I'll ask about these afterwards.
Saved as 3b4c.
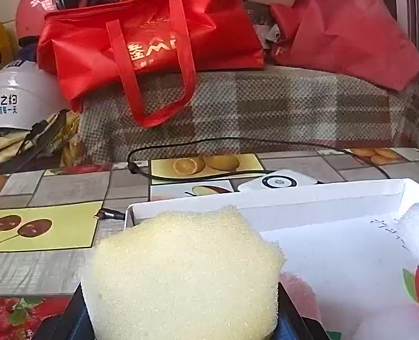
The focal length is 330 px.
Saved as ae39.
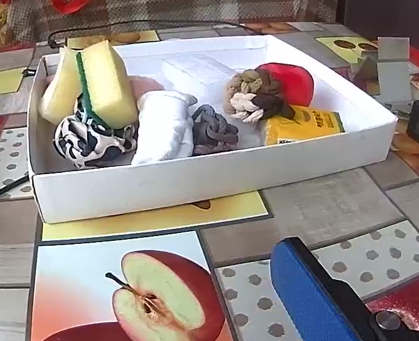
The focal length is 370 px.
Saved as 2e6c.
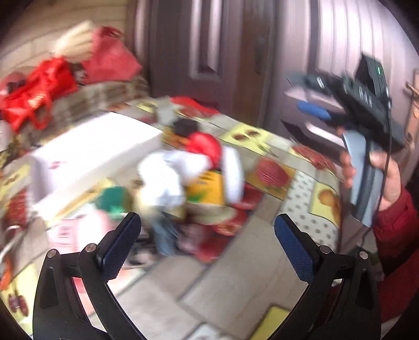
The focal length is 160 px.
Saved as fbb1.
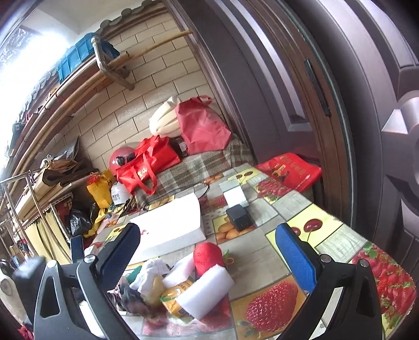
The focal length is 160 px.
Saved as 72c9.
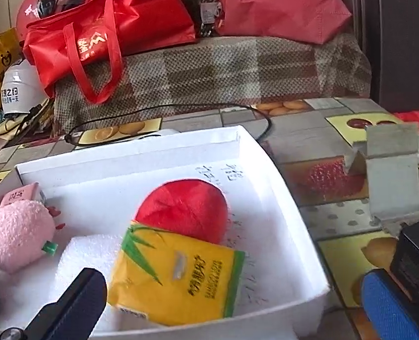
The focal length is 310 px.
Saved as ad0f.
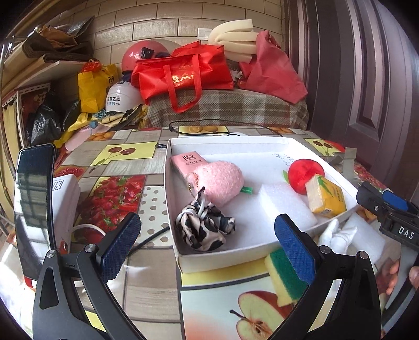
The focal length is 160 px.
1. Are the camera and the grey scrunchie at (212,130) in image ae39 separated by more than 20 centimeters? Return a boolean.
true
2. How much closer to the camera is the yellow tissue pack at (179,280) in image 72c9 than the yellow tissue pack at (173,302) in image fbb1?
3.6 centimeters
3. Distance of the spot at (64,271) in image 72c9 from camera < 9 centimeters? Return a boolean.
false
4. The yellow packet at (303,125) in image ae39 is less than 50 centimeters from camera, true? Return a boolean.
true
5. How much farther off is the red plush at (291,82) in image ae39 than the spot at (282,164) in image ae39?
6.6 centimeters
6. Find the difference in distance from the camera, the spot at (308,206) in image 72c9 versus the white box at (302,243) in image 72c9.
9.6 centimeters
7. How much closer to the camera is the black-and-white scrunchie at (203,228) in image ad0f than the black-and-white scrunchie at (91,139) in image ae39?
11.7 centimeters
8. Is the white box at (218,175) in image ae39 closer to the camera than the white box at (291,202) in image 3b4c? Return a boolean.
true
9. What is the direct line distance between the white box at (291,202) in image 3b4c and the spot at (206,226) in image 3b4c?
19.9 centimeters
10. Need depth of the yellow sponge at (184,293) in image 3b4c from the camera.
9.3 centimeters
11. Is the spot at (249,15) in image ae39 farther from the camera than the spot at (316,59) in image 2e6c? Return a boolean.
true
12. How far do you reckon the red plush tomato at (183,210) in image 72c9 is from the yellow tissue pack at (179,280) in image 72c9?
5.5 centimeters
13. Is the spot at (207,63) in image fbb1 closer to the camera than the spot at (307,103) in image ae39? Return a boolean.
false
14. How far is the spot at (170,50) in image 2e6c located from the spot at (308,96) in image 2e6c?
76.2 centimeters
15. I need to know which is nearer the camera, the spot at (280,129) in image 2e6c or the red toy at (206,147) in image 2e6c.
the red toy at (206,147) in image 2e6c
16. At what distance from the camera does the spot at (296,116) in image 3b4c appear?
61.5 centimeters
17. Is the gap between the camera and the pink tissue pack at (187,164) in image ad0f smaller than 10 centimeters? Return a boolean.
false
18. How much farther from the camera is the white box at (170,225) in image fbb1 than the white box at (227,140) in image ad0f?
16.7 centimeters
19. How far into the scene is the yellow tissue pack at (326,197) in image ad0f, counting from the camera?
16.7 centimeters
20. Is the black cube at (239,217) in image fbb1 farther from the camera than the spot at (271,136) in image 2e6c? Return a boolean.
false
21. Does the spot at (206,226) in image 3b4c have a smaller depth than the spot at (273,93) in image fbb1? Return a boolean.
true
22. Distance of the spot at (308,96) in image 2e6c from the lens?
48.6 centimeters
